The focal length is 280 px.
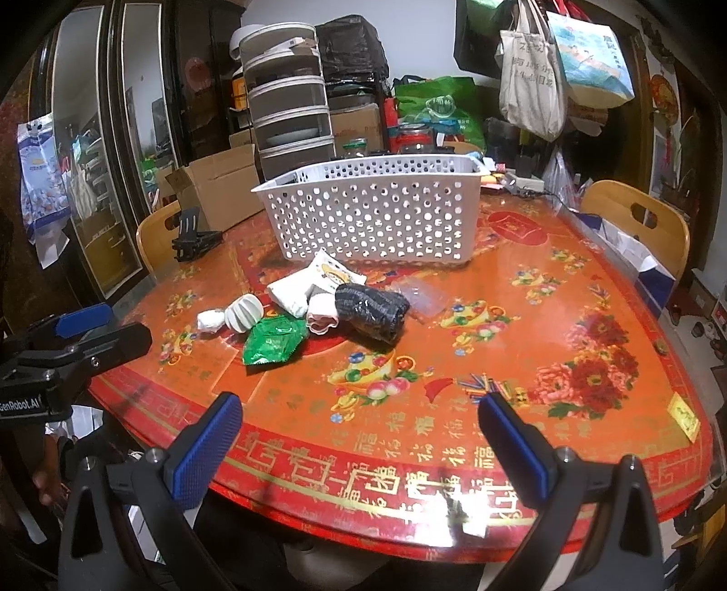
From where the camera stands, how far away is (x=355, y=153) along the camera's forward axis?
1.970 feet

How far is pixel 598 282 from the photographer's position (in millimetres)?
276

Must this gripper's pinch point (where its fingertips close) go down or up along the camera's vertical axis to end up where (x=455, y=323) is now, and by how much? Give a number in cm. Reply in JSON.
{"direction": "up", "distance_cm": 2.6}

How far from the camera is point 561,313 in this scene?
0.243m

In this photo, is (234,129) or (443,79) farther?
(234,129)

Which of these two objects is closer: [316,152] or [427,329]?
[427,329]

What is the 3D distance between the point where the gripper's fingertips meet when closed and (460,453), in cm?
9.1

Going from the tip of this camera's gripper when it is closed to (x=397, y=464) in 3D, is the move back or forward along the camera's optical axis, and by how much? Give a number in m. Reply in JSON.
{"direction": "forward", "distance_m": 0.031}

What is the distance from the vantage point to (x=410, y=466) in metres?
0.158

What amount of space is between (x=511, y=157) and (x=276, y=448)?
1.327 meters

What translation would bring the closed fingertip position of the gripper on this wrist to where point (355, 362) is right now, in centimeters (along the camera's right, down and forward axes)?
(-0.6, 0.7, 10.9)

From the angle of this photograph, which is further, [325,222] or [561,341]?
[325,222]

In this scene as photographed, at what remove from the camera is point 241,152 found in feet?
1.930

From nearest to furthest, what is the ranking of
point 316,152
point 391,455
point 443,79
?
point 391,455, point 316,152, point 443,79

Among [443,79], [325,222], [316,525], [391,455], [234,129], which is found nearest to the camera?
[316,525]

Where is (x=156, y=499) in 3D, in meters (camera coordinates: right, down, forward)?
(-0.052, 0.048, 0.045)

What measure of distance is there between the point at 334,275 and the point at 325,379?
4.54 inches

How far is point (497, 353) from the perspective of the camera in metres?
0.220

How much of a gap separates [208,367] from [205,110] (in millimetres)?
1282

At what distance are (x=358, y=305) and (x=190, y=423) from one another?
0.608 feet

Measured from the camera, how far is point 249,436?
0.188 m

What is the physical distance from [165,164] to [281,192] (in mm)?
1647

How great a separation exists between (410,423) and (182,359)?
25.3 centimetres

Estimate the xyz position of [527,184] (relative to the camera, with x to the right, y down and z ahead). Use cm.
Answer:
(47.2, -36.0, 62.6)

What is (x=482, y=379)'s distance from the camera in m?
0.203

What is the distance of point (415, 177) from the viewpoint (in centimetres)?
26.4

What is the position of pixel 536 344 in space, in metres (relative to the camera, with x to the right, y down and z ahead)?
(0.162, 0.030, 0.219)
